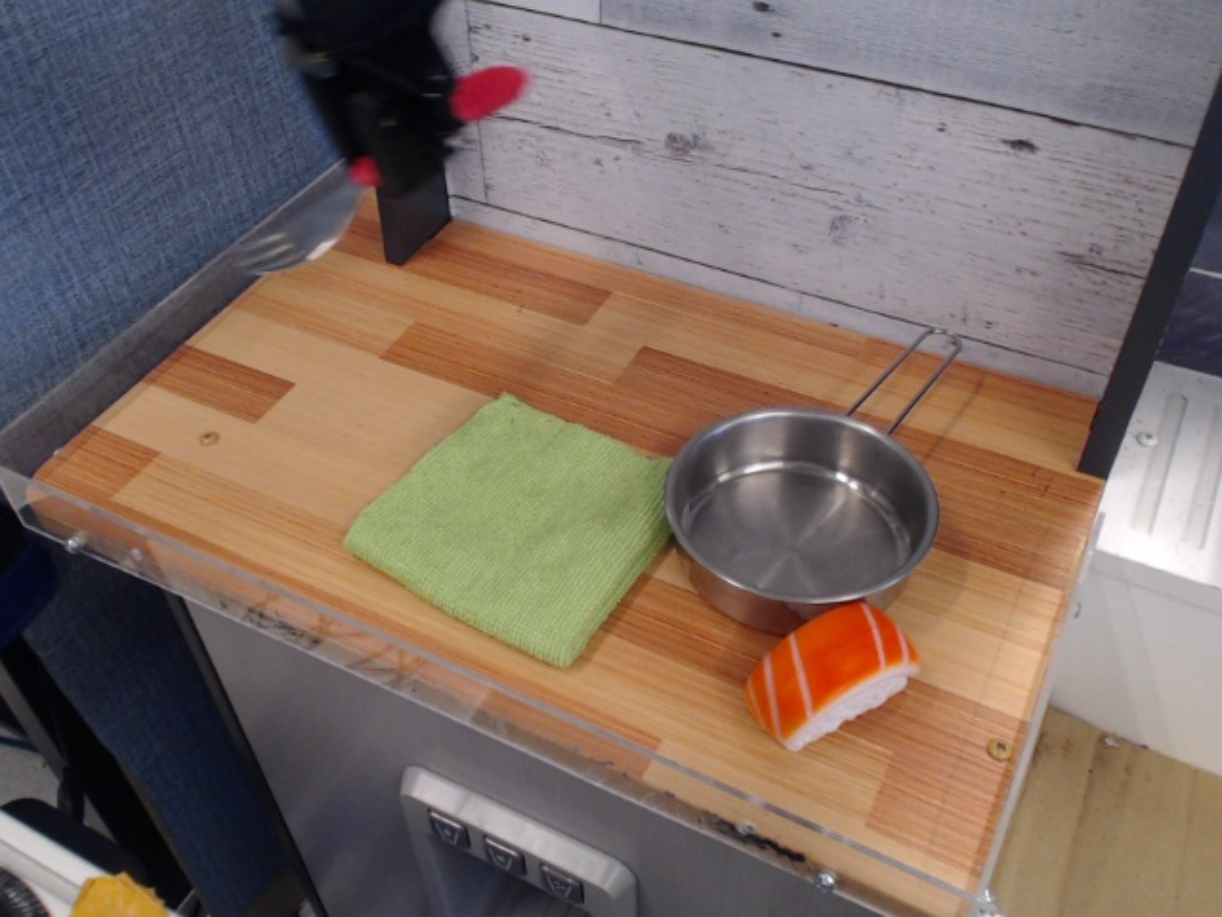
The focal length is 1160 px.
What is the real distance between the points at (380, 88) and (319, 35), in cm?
2.6
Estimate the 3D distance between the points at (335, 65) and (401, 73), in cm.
5.2
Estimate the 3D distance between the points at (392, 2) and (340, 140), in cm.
7.0
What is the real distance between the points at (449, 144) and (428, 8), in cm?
4.7
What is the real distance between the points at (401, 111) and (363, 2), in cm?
3.7
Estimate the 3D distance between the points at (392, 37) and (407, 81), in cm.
2.3
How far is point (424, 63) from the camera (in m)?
0.377
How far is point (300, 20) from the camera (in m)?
0.392
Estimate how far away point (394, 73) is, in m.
0.376
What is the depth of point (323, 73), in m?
0.412
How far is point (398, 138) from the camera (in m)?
0.403
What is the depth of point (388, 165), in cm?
41.4
